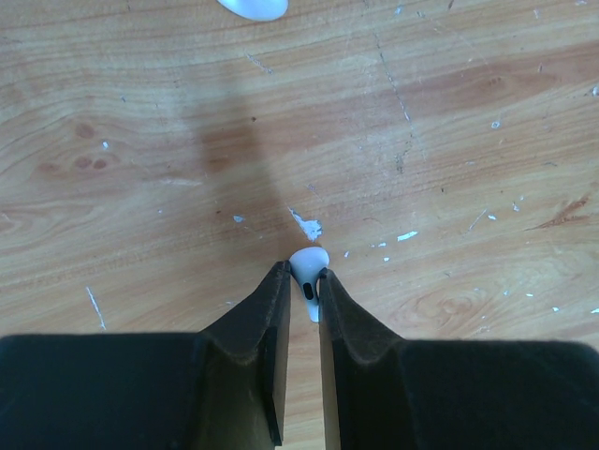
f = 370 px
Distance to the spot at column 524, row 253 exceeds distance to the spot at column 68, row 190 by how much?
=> about 4.1 centimetres
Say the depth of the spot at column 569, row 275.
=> about 17.7 centimetres
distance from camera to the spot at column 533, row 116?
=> about 13.8 centimetres
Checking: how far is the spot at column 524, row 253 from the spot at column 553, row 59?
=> about 8.2 centimetres
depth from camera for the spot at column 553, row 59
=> about 12.9 centimetres
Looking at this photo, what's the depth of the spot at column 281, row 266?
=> about 14.1 centimetres
